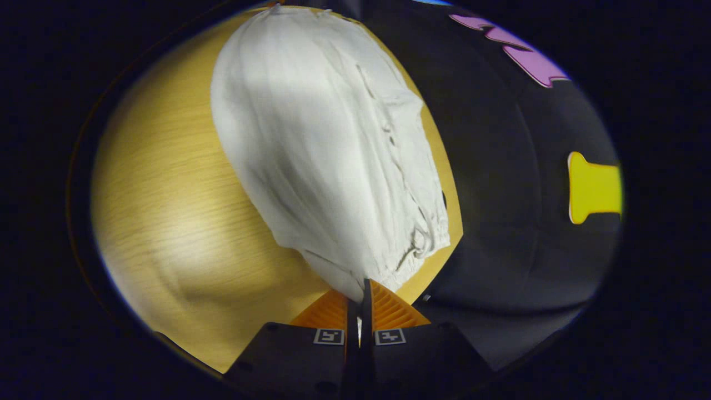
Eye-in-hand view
Which one is more in the foreground, the surface at <496, 130> or the surface at <246, 272>?

the surface at <246, 272>

Determine whether the surface at <233, 221> is positioned at a distance of less than 5.4 cm from the camera. Write 1 for yes and 0 for no.

0

For this image, is the camera closer to the surface at <410, 293> or not, when compared with the surface at <270, 306>? Write 1 for yes and 0 for no.

0

Tell me the distance between the surface at <496, 130> and the surface at <233, 221>. (Unit: cm) No need to be exact.

48 cm

Report the depth value at the surface at <415, 297>. (Unit: cm) No need to be exact.

23 cm

Between the surface at <415, 297> and the surface at <410, 293>, how far is it in cm? No need to be exact.

2 cm

